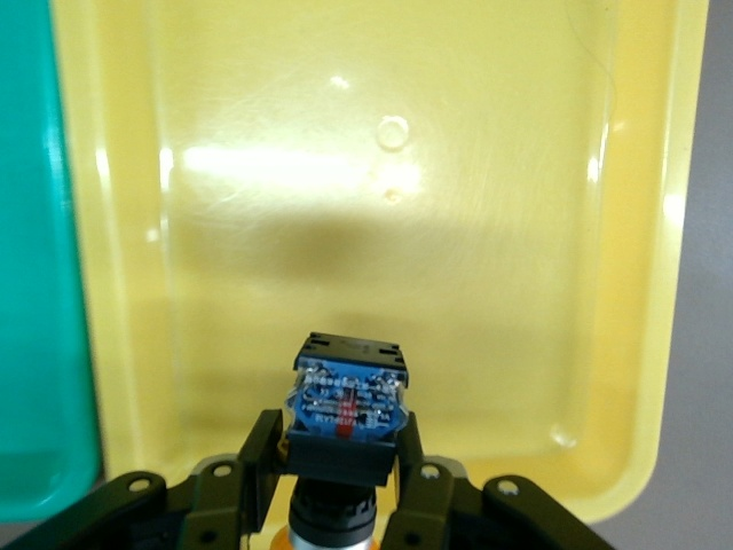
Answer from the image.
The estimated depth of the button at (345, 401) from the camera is 136 mm.
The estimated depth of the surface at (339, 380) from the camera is 138 mm.
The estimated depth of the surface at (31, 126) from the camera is 195 mm.
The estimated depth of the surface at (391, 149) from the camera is 213 mm.
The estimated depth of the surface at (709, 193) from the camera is 236 mm.
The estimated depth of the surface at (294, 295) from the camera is 219 mm.
